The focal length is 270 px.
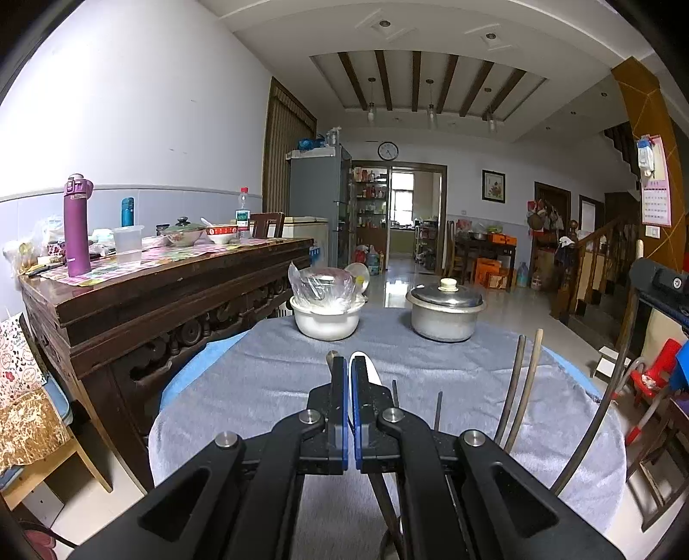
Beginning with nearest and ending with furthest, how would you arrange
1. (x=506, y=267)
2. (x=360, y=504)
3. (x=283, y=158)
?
(x=360, y=504) → (x=283, y=158) → (x=506, y=267)

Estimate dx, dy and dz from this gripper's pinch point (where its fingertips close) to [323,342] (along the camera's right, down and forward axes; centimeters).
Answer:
(-4.7, 7.4, 47.4)

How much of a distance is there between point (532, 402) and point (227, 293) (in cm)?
69.0

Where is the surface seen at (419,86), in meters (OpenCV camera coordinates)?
(0.964, -2.686, 2.504)

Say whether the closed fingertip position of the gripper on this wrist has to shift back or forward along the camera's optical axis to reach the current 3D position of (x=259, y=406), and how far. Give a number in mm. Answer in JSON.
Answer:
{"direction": "forward", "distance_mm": 243}

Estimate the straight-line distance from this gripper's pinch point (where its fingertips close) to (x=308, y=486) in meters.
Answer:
0.216

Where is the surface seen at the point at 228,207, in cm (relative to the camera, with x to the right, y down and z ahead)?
(-97.6, -73.7, 198.5)

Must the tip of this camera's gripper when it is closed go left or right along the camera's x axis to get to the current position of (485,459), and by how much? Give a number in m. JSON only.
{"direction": "right", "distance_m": 0.038}

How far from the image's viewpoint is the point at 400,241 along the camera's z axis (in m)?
5.069

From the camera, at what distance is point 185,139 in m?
1.324

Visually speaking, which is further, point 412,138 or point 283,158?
point 412,138

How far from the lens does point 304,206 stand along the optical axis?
3043 millimetres

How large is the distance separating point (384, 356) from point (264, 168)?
258.3cm

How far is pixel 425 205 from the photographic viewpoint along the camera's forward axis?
465.7cm

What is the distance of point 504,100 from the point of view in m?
2.339

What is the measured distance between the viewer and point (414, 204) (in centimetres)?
471.9

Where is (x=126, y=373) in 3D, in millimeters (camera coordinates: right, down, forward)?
(-360, 128, 312)

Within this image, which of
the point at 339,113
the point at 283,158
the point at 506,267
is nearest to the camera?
the point at 283,158

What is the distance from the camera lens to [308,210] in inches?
119.74

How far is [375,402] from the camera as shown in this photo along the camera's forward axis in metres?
0.088

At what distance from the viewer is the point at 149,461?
32.3 cm

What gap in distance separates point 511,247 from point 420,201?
193.1cm

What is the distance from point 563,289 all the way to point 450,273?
217.3cm

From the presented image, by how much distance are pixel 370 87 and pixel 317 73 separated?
843mm

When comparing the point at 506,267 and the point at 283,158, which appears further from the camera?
the point at 506,267

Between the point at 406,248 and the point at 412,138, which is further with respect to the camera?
the point at 406,248

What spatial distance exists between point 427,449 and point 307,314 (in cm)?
54.0
